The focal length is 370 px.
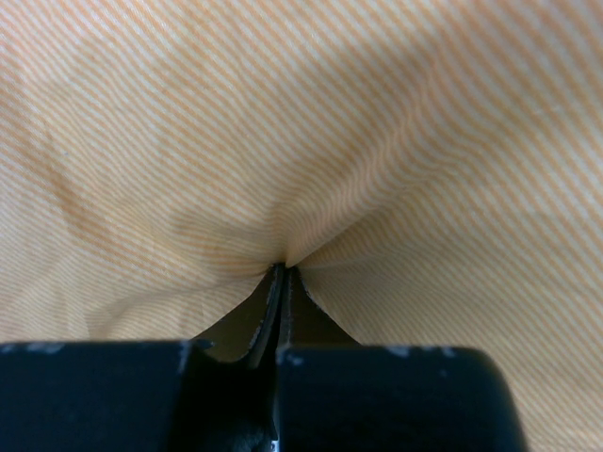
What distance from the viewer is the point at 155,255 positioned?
0.144m

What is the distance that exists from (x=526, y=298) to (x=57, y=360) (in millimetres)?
128

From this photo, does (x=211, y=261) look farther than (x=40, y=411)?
Yes

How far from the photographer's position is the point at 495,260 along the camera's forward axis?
114 mm

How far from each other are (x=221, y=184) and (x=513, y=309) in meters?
0.105

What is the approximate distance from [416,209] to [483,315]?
0.157 feet

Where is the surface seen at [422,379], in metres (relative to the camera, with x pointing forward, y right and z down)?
(0.031, 0.011, 0.013)

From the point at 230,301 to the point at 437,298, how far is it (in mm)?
83

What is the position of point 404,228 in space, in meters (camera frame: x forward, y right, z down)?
(0.120, 0.034, -0.001)

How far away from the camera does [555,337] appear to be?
12.0cm

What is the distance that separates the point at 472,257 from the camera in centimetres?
11.6

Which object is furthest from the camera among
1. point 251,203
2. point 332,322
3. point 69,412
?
point 251,203

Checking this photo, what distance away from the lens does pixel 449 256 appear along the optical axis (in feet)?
0.392

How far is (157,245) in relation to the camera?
0.143 metres

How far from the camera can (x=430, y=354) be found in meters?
0.032

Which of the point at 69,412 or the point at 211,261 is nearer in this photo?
the point at 69,412

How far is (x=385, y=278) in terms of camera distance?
0.136 m
